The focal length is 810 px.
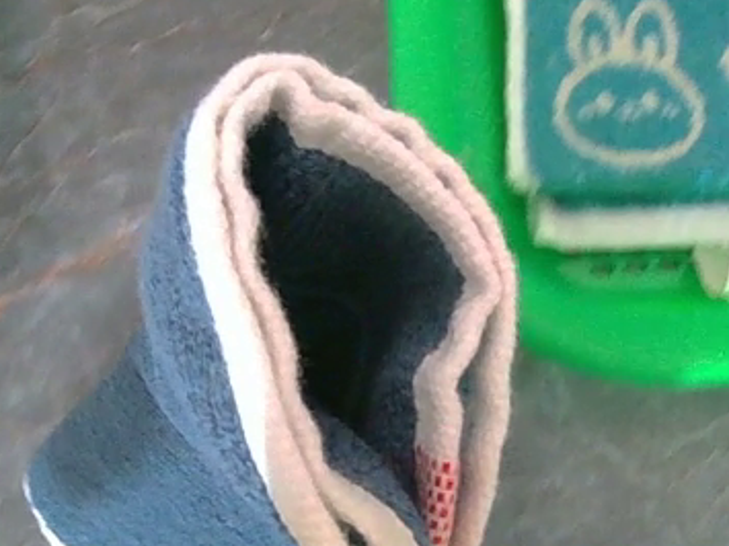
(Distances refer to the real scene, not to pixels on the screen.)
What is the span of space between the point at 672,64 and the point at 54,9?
24.7 centimetres

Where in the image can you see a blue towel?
[304, 395]

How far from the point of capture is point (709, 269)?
10.45 inches

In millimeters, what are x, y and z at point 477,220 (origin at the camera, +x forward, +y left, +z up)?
(92, -13, 6)

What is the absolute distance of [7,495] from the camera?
29.8cm

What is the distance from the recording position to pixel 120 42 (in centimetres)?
33.7

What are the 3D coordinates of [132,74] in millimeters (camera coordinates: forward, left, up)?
(332, 92, 79)

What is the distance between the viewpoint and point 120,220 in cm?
31.8

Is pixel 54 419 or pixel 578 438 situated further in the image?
pixel 54 419

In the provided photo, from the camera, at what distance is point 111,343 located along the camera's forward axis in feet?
1.005

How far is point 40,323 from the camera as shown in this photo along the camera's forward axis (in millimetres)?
312

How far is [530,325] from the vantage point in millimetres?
193

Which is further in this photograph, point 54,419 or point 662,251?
point 54,419

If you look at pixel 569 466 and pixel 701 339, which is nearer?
pixel 701 339

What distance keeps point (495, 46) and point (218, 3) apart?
11.5cm

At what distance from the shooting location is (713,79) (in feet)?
0.892

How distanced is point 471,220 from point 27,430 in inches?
10.28

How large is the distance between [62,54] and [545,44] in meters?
0.195
